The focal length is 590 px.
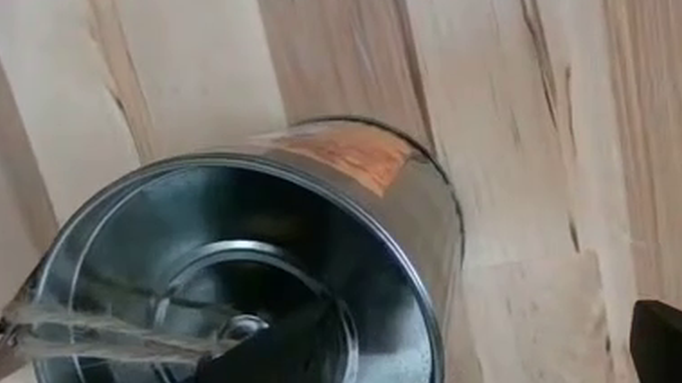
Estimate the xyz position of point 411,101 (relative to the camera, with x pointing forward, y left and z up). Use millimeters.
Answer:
(171, -21, 26)

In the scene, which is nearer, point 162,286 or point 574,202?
point 162,286

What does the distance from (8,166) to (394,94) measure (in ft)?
0.403

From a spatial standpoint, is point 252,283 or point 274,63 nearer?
point 252,283

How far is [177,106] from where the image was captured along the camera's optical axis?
0.607ft

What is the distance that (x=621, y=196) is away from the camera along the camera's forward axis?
164mm

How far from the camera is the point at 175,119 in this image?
7.31 inches

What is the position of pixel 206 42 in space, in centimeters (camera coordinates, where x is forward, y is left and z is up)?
(17.9, 3.8, 4.3)

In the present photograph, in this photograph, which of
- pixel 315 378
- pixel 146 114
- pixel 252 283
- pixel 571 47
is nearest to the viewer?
pixel 315 378

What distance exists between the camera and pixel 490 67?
0.164 meters

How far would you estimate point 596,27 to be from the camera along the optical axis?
0.518ft

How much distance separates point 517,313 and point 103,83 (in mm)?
144

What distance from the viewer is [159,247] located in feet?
0.383

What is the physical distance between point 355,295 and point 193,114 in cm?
9.6

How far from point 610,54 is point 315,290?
0.110 m

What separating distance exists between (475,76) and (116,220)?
10.2cm

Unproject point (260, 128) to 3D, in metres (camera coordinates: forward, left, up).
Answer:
(0.181, 0.023, 0.019)

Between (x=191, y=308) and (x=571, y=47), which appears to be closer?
(x=191, y=308)

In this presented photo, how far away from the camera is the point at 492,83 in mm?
165

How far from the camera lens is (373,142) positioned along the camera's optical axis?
0.145 metres

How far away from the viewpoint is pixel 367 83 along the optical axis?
0.565 feet

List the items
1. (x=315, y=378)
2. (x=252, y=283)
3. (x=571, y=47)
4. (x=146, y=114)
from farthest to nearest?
(x=146, y=114)
(x=571, y=47)
(x=252, y=283)
(x=315, y=378)

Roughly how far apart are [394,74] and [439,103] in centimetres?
1.5
